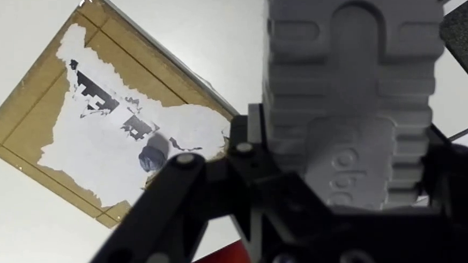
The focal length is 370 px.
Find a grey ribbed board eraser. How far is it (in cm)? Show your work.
Location: (354, 45)
Edge pixels: (264, 78), (434, 83)
Size in pixels = √((434 − 264)² + (83 − 78)²) = 170 px
True size ≈ 5.7 cm
Depth = focal length × true size / size in pixels = 370 × 5.7 / 170 = 12.4 cm
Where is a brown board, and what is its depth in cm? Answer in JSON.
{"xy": [92, 121], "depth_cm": 41.4}
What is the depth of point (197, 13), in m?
0.325
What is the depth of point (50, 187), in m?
0.495
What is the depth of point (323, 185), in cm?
13.3
